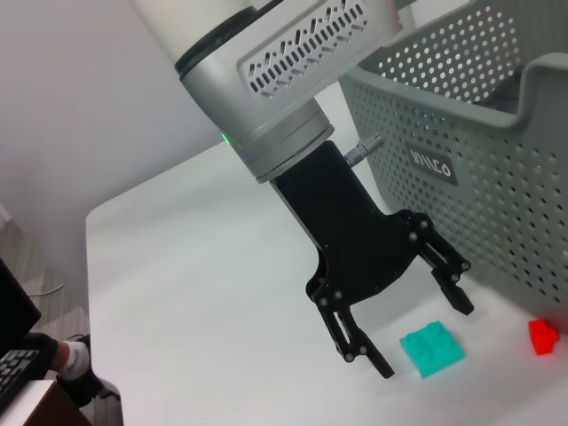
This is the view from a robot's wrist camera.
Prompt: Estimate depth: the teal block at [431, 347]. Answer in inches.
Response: 14.3

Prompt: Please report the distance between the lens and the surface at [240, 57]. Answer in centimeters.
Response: 25.1

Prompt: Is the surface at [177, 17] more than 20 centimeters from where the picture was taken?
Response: Yes.

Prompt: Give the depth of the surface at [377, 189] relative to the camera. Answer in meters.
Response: 0.565

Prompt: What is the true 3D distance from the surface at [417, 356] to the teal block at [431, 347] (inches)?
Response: 0.4

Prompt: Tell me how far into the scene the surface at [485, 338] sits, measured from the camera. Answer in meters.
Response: 0.365

